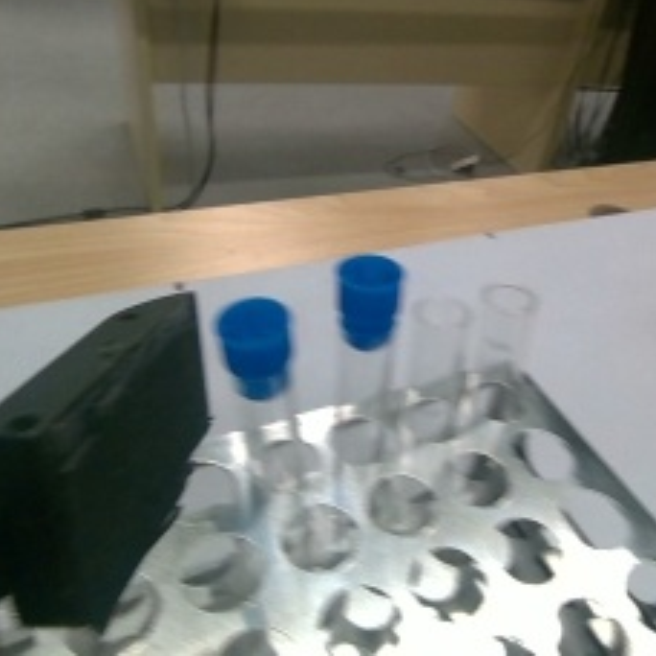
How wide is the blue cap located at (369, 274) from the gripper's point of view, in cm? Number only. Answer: 1.3
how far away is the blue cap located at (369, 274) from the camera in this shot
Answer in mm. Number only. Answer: 146
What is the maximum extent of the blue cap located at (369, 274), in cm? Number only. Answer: 2.2
